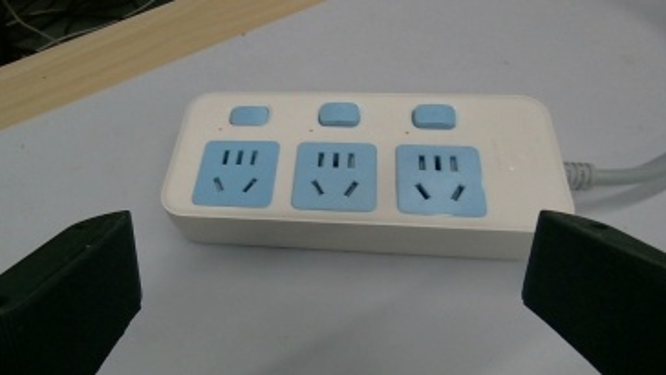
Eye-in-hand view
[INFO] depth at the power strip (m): 0.16
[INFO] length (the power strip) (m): 0.16
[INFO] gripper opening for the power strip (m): 0.07
